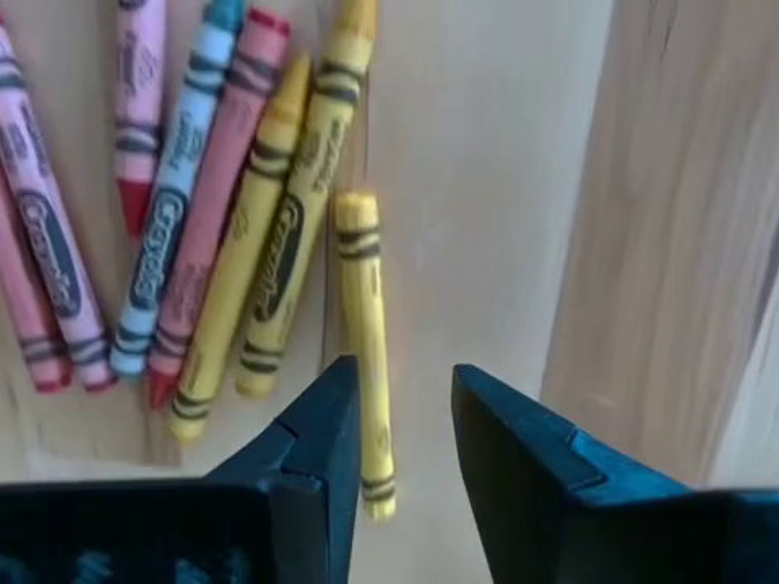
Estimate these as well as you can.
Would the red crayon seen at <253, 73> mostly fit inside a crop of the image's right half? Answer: no
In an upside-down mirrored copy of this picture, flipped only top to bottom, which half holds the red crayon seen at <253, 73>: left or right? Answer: left
